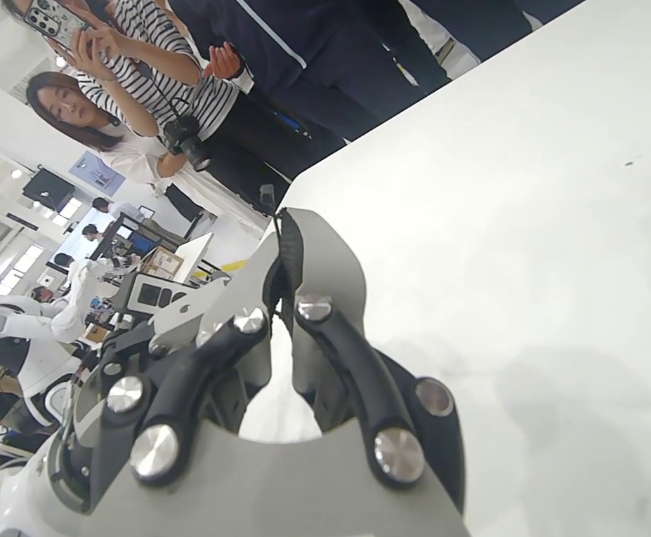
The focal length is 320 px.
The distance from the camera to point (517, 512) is 169 mm.
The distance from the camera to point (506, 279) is 223 mm.
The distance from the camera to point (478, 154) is 296 mm.
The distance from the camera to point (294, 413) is 321 mm.
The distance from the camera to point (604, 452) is 156 mm.
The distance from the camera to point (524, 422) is 183 mm.
